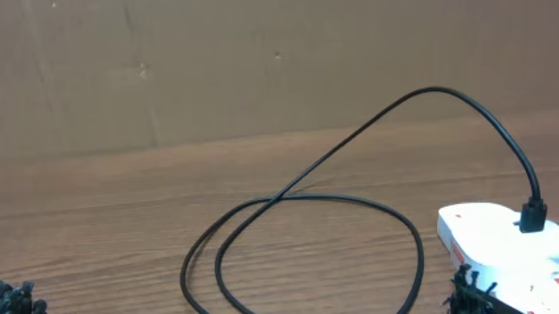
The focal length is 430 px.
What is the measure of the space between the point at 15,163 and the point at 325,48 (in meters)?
0.50

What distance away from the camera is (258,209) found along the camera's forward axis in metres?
0.45

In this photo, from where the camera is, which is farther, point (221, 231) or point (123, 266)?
point (221, 231)

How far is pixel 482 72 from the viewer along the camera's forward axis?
60.2 centimetres

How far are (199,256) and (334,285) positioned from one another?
5.04 inches

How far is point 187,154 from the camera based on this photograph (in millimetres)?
597

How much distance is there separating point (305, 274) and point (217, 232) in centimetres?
10.6

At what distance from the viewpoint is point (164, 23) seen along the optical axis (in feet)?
1.84

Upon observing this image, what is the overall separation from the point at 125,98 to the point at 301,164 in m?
0.28

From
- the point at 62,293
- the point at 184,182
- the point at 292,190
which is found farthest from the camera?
the point at 184,182

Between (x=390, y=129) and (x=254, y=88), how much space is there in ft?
0.63

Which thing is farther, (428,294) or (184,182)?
(184,182)

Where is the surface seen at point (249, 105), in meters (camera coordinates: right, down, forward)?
(-0.044, -0.074, 0.614)

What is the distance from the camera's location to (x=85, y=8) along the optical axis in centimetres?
55.1

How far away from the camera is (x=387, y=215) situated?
0.43 m

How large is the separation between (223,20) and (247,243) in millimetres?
307

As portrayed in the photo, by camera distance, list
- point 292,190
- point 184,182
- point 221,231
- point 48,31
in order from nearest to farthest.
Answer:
point 221,231, point 292,190, point 184,182, point 48,31

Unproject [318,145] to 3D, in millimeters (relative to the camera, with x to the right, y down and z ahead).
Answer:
(51, -16, 579)

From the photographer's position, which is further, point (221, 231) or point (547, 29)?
point (547, 29)

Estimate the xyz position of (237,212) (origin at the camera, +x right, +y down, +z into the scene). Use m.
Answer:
(-0.045, 0.059, 0.455)

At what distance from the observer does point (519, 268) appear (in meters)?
0.29

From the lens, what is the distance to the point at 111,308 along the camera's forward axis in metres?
0.35

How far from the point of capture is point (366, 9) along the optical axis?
22.13 inches
